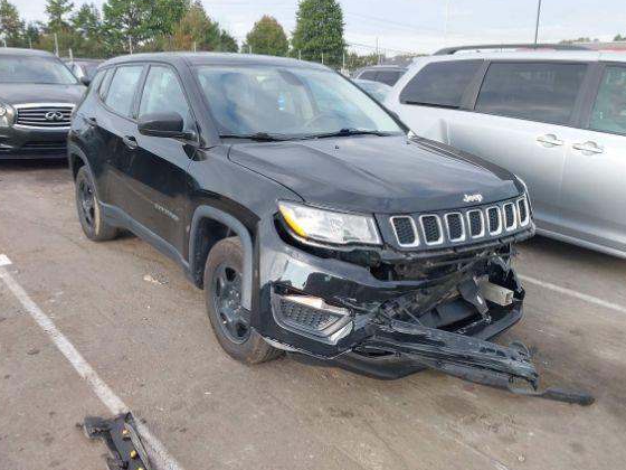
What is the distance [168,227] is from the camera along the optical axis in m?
3.97

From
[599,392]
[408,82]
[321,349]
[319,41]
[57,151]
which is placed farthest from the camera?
[319,41]

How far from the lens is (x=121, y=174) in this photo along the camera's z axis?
4.63 meters

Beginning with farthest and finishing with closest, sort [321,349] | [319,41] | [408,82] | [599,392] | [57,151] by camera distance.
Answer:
1. [319,41]
2. [57,151]
3. [408,82]
4. [599,392]
5. [321,349]

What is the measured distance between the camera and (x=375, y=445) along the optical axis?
2785 millimetres

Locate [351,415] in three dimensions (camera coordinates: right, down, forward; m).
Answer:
(0.20, 0.96, 3.01)

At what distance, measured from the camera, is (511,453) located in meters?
2.74

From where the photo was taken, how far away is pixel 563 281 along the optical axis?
4932 millimetres

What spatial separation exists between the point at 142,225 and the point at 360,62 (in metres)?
61.5

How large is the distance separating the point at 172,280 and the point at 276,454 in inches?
94.8

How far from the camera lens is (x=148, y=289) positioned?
4642 millimetres

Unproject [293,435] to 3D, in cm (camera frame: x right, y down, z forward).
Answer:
(-10, 100, 285)

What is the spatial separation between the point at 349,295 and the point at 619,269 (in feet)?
12.5

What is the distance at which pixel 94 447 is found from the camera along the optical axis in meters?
2.77

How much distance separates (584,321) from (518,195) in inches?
58.4

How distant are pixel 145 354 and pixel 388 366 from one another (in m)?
1.69

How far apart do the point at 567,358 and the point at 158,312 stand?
2841 millimetres

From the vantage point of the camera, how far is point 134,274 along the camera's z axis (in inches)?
194

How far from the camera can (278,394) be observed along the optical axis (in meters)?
3.19

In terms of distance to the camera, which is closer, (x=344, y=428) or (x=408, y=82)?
(x=344, y=428)

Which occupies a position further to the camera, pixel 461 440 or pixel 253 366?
pixel 253 366

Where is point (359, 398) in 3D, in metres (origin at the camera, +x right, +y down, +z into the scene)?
(0.26, 0.91, 3.15)

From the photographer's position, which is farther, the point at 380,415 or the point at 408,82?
the point at 408,82
